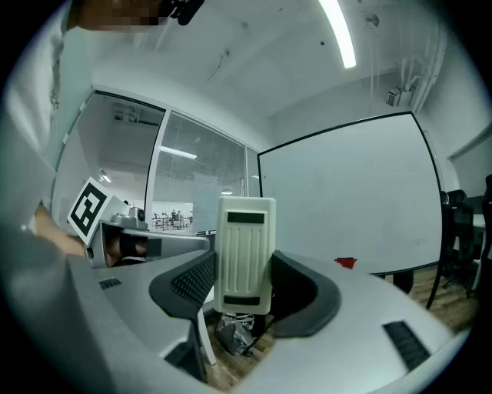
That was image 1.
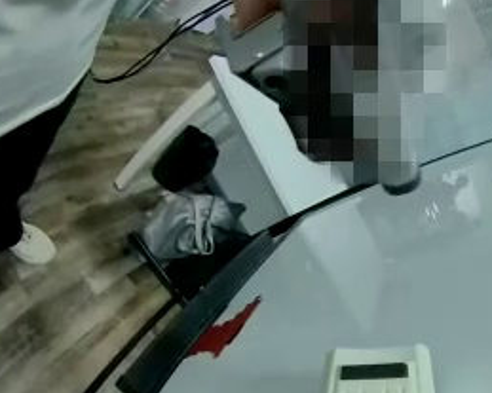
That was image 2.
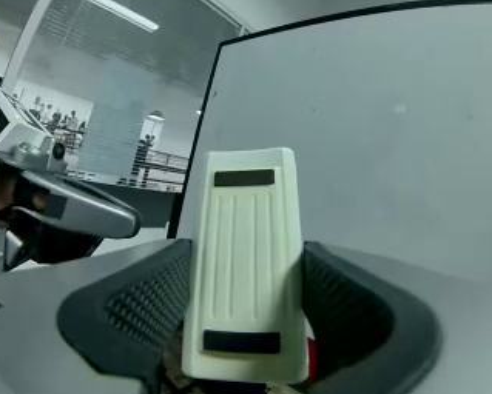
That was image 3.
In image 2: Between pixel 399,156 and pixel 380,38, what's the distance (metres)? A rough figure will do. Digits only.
0.07
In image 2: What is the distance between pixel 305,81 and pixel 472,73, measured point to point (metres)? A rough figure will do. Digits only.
1.39
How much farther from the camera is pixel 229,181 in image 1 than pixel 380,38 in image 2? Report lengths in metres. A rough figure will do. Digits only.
1.47
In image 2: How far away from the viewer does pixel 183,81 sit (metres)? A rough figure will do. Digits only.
2.22
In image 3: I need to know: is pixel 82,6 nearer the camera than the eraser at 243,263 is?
nope
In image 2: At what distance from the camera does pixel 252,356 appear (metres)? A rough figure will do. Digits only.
0.28
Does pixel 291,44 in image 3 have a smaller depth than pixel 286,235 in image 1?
yep
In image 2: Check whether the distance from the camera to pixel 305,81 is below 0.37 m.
yep
